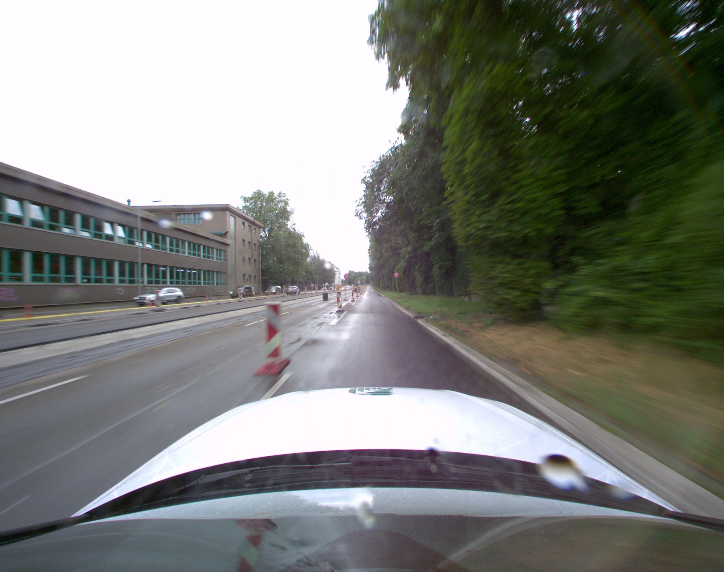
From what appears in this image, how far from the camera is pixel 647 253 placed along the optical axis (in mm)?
4361

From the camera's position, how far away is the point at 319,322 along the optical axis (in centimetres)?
1132

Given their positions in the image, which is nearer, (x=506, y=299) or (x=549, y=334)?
(x=549, y=334)

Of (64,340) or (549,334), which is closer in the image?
(549,334)

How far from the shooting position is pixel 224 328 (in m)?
9.79

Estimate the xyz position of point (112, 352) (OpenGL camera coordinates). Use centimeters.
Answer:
(-588, -154, -626)

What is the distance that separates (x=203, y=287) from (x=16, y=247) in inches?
902

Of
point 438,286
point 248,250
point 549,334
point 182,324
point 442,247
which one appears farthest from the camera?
point 248,250

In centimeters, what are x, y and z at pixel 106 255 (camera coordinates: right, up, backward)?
(-2618, 292, -2725)

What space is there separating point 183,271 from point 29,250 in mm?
17743

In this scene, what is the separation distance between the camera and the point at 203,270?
43.3 metres

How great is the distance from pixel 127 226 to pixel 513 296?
1508 inches

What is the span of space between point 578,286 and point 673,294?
1.23m

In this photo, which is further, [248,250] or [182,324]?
[248,250]

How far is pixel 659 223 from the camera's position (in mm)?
4837

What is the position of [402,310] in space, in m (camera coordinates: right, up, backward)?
(2.19, -1.62, -16.75)

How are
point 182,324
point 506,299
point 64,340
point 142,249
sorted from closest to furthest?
1. point 506,299
2. point 64,340
3. point 182,324
4. point 142,249

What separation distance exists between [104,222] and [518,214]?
3652 centimetres

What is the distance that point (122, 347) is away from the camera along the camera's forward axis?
668cm

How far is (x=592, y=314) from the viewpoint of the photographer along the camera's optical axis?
16.7ft

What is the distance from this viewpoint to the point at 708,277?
350 cm

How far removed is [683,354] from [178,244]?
152 ft

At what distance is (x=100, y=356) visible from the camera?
5.82 metres
